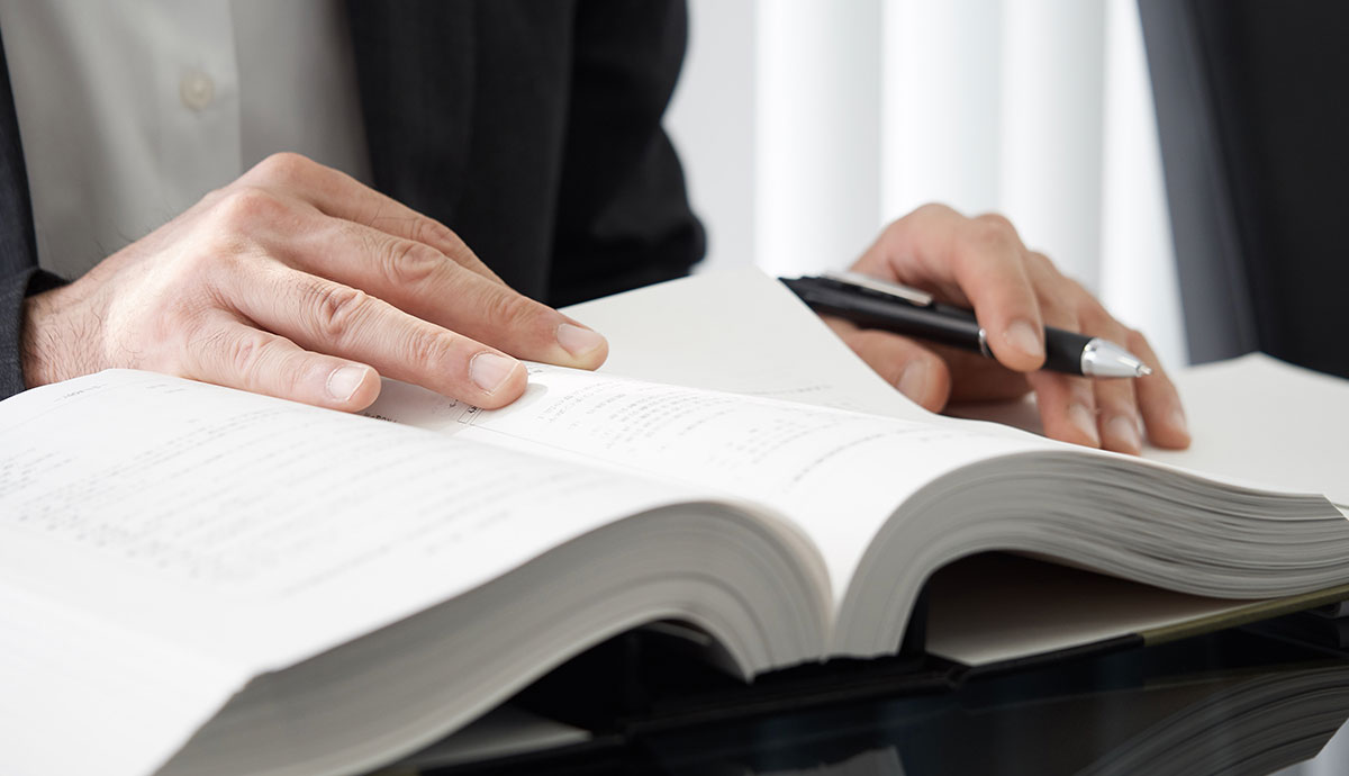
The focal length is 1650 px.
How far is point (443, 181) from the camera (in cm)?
75.7
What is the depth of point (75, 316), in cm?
51.6
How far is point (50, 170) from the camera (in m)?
0.644
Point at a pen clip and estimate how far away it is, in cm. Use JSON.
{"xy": [881, 286], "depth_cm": 59.4}
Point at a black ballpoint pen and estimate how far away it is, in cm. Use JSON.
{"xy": [952, 324], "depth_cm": 56.5}
